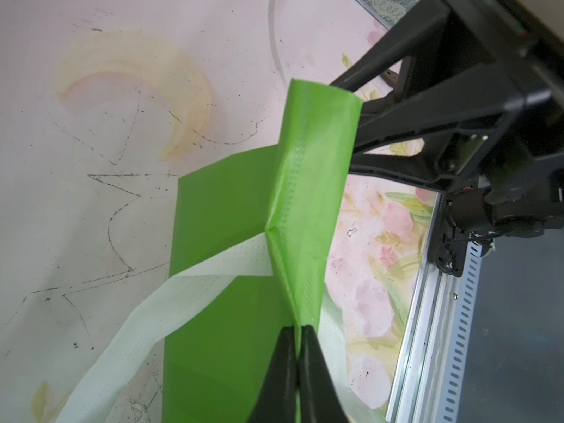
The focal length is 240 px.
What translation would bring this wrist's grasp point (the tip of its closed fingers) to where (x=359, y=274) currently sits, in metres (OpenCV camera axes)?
(0.103, 0.034, 0.232)

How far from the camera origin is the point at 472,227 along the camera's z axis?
359 mm

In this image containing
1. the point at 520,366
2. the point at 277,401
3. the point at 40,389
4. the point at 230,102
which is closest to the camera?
the point at 277,401

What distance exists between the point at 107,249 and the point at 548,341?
0.740 m

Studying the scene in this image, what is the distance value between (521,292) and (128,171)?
26.16 inches

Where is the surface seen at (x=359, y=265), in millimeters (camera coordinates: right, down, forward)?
(110, 71, 330)

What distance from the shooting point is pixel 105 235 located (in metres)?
0.247

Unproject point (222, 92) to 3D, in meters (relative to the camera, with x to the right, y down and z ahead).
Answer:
(-0.074, -0.141, 0.301)

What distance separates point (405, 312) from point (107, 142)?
42.9cm

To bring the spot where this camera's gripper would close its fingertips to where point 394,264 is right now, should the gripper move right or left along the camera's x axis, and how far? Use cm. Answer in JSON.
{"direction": "right", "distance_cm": 16.4}

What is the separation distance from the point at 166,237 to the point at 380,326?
0.298m

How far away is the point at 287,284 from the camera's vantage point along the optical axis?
92mm

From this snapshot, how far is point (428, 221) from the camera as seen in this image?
1.247ft

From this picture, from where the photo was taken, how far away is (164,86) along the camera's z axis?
0.923 ft

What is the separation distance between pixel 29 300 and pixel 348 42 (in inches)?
19.39

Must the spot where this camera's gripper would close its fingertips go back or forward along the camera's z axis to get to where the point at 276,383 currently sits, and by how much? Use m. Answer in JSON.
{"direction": "back", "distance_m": 0.029}

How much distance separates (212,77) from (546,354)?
730 millimetres

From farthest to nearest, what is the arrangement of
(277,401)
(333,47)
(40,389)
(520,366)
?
(520,366) → (333,47) → (40,389) → (277,401)

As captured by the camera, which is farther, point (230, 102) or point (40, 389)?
point (230, 102)

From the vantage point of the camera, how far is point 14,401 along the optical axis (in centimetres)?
21.4

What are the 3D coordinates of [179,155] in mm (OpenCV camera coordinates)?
(-115, -59, 277)

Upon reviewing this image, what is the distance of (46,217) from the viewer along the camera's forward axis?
235 mm

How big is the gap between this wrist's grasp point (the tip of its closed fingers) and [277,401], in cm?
3.5

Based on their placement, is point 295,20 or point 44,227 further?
point 295,20

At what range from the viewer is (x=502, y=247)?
0.424m

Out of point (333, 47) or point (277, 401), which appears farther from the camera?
point (333, 47)

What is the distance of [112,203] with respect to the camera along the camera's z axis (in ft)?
0.827
